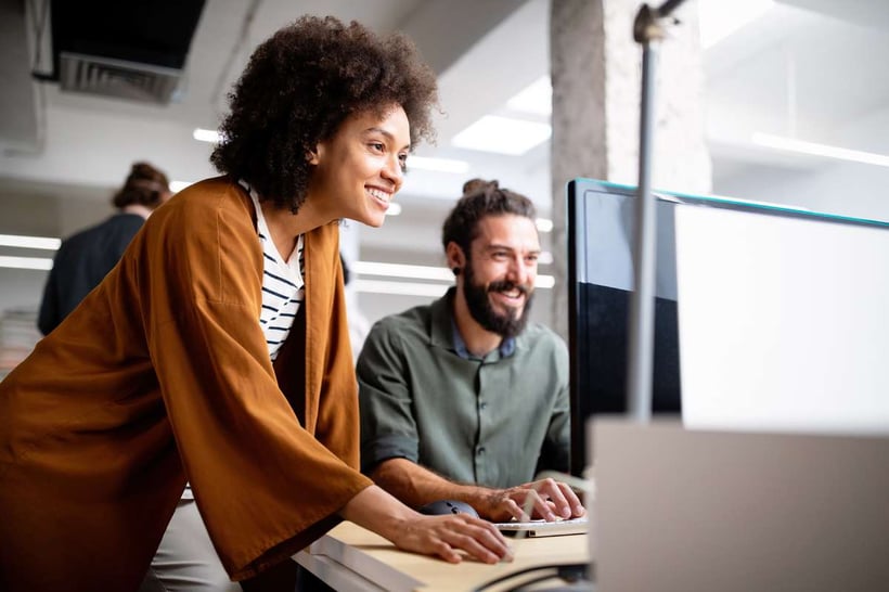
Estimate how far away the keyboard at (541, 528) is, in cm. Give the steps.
Endpoints: (499, 531), (587, 525)
True size ≈ 12.4 cm
Size in the image = √((587 - 499)² + (531 - 525)²) = 88 px
Focal length ≈ 780 px
Distance from the camera = focal length × true size / size in the image = 780 × 12.4 / 88 = 109.9 cm
